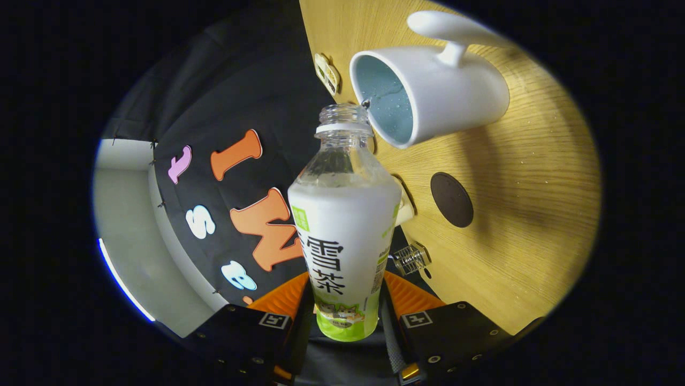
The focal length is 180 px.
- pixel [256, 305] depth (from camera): 81 mm
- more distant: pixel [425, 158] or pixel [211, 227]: Pixel [211, 227]
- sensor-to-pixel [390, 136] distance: 111 mm
